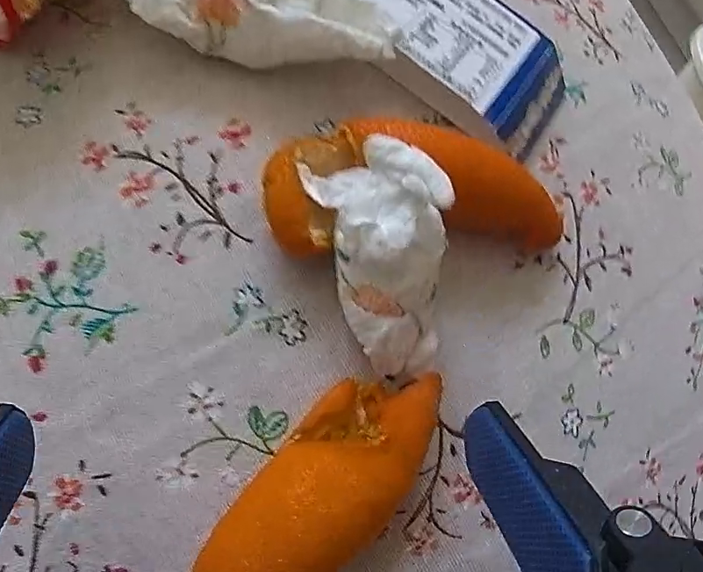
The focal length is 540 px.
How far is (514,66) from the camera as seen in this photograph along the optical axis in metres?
0.178

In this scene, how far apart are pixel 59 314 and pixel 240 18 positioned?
0.345 feet

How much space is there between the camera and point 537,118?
18.6 cm

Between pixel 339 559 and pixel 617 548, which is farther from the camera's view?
pixel 339 559

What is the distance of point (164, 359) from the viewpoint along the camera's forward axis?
0.141 meters

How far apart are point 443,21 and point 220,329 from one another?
0.430 ft

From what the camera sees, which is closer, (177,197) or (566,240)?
(177,197)

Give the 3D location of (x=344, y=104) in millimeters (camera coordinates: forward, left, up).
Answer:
(176, 1, 61)

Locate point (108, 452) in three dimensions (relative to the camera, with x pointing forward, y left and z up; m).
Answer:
(0.130, 0.064, -0.046)

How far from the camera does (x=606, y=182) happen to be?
19.6 cm

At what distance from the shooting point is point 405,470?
4.87 inches

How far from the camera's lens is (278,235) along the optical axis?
14.1 cm

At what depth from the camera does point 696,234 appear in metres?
0.202

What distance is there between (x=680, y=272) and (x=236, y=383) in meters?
0.178

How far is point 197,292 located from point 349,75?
9.3 cm

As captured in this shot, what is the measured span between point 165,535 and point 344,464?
0.054 m

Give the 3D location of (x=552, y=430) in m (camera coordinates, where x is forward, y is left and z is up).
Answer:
(0.162, -0.066, -0.046)

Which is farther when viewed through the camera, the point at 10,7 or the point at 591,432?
the point at 591,432

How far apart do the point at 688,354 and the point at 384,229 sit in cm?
14.7

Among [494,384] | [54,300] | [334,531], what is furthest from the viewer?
[494,384]

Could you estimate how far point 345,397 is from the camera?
0.135 meters

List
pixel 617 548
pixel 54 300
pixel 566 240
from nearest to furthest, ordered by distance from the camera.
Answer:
pixel 617 548 → pixel 54 300 → pixel 566 240

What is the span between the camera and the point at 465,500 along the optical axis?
14.9 cm
